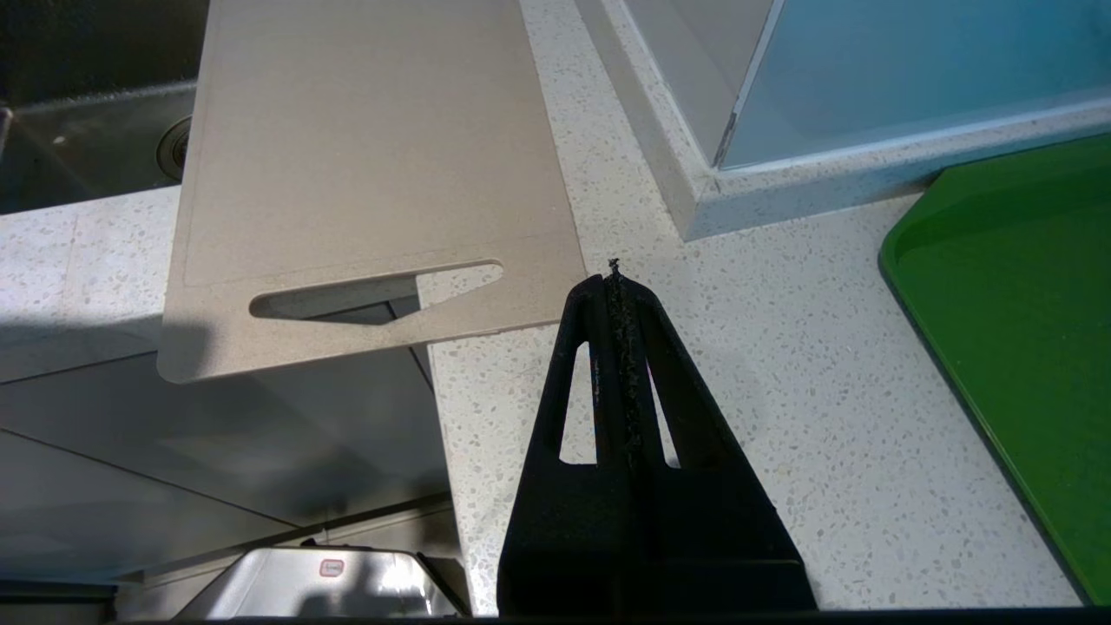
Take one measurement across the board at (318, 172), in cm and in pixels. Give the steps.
Real size ≈ 25.6 cm
Endpoints: (181, 194), (552, 136)
Apparent size = √((552 - 181)² + (194 - 136)²) = 376 px
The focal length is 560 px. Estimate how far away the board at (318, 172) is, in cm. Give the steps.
Distance = focal length × real size / apparent size = 560 × 25.6 / 376 = 38.1 cm
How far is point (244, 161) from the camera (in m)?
0.39
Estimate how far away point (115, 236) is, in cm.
36.4
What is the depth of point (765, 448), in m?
0.31
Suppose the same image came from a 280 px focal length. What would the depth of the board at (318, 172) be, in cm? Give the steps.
Distance = focal length × real size / apparent size = 280 × 25.6 / 376 = 19.1 cm
